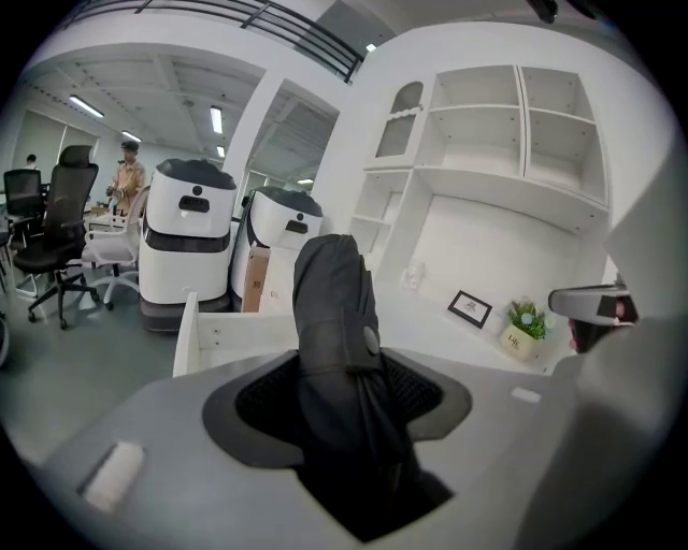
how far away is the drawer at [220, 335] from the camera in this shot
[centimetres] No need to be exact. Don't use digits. Twenty-six centimetres
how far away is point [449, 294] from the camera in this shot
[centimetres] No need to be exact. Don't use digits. Sixty-four centimetres
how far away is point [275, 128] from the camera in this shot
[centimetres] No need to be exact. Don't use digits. Two hundred thirty-nine centimetres
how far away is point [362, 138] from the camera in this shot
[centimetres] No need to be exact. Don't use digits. One hundred twenty centimetres
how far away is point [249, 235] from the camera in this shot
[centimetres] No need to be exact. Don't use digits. One hundred one centimetres
